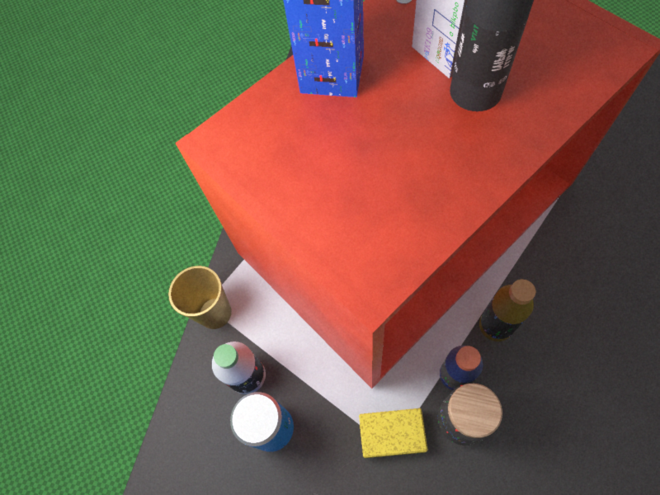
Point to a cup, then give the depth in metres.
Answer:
(200, 296), 0.827 metres

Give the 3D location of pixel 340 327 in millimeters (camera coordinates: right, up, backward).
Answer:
(12, -96, -613)

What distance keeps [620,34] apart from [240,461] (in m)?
0.755

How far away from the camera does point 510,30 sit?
0.488 m

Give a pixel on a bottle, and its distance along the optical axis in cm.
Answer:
[507,310], 68.8 cm

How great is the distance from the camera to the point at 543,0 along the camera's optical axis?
2.155 feet

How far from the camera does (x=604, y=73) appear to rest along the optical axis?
1.972 ft

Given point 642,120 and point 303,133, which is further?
point 642,120

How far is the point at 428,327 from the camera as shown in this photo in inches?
31.15

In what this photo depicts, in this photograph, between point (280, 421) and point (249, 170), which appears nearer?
point (249, 170)

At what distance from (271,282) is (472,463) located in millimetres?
396

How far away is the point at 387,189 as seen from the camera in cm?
55.7

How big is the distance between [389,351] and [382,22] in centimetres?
46.2

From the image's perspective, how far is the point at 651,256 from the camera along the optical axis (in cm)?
83.4

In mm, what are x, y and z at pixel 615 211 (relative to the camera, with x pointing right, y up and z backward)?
(482, 61, -871)

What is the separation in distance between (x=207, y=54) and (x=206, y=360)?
190.5 cm

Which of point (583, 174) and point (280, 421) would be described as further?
point (583, 174)

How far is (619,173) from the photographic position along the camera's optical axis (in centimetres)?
90.1

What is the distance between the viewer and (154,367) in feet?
5.777
